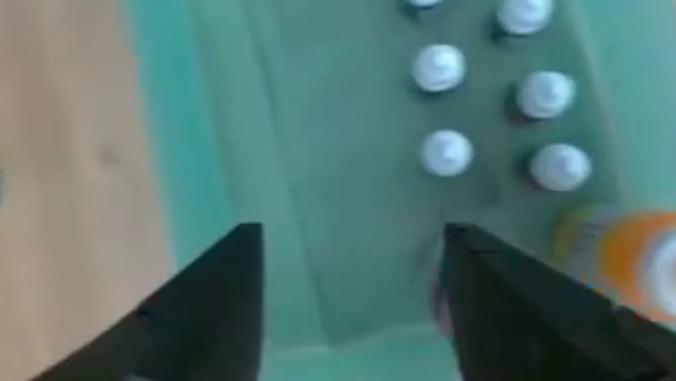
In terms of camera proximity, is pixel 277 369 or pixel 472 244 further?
pixel 277 369

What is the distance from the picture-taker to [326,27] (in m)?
0.295

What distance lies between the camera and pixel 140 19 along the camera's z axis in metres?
0.299

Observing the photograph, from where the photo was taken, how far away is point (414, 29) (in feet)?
0.963

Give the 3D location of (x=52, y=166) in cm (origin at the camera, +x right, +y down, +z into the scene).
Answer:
(-13.2, -1.1, 30.2)

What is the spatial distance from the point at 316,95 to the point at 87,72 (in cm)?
10.7

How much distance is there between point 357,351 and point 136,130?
140mm

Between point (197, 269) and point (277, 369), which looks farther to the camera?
point (277, 369)

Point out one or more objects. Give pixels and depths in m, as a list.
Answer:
- yellow-topped orange bottle (658, 267): 0.198 m

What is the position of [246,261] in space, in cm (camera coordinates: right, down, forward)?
(-1.2, 0.9, 8.9)

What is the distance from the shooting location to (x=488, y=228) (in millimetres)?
293

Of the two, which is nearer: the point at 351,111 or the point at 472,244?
the point at 472,244

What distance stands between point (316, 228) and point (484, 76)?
99 millimetres

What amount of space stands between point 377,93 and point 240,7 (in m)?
0.074

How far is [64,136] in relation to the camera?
301 mm

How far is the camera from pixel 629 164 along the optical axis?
0.948 ft

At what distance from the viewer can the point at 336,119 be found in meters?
0.295

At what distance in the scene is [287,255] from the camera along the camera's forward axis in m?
0.297
